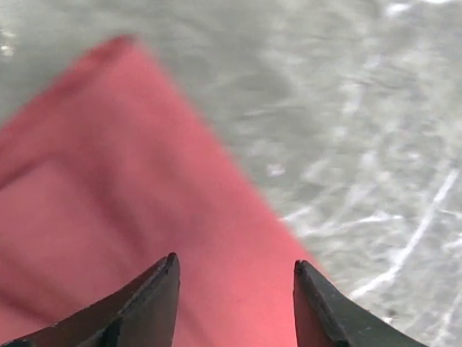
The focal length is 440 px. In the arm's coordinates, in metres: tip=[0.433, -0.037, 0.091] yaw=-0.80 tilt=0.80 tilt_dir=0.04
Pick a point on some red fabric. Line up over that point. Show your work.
Red fabric: pixel (105, 179)
Spot straight below the gripper: (149, 210)
Gap right in the picture: about -0.020 m
Gap up in the picture: about 0.018 m
Picture right, in the arm's axes = (cos(yaw), sin(yaw)) = (cos(-0.80), sin(-0.80)) = (0.697, -0.717)
Picture up, in the arm's axes = (-sin(yaw), cos(yaw)) = (0.717, 0.697)
Move = gap right * picture right + gap up * picture up = -0.020 * (0.697, -0.717) + 0.018 * (0.717, 0.697) = (-0.001, 0.027) m
New position = tip + move = (0.433, -0.037) + (-0.001, 0.027) = (0.432, -0.010) m
Distance to move = sqrt((-0.001)^2 + 0.027^2) = 0.027 m
Lined up to begin with (within 0.02 m)? 0.027 >= 0.02, so no
